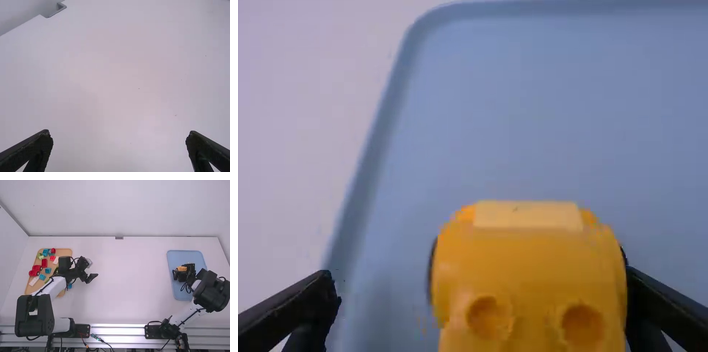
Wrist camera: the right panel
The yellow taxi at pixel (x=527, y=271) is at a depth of 7 cm.
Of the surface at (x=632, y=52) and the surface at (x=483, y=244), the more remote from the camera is the surface at (x=632, y=52).
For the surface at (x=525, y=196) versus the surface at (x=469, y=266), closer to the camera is the surface at (x=469, y=266).
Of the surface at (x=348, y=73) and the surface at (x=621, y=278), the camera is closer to the surface at (x=621, y=278).
